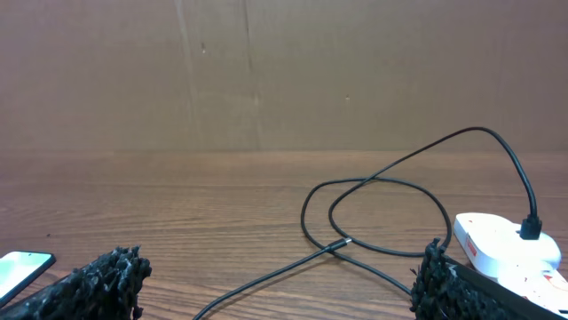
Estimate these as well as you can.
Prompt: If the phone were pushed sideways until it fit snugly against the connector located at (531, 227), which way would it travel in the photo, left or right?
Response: Right

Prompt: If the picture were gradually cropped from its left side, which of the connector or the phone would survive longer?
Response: The connector

